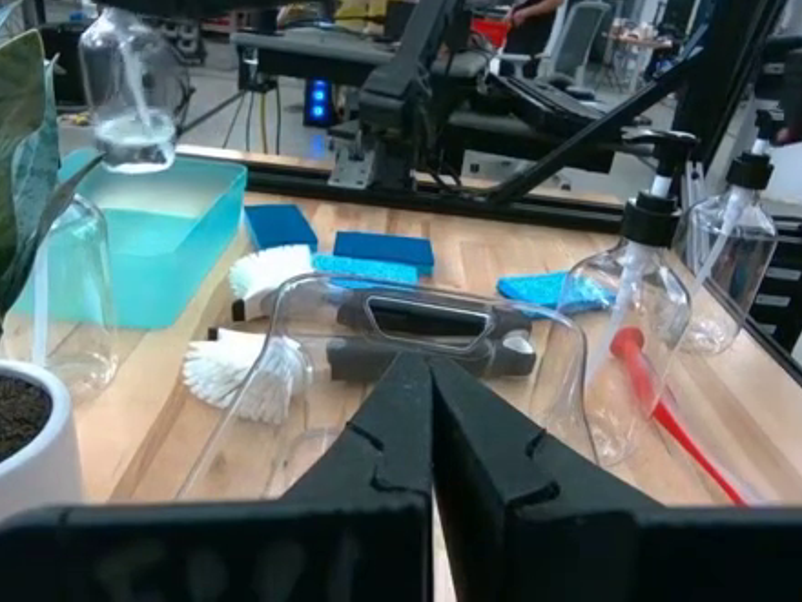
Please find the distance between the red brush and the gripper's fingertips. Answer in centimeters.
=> 28
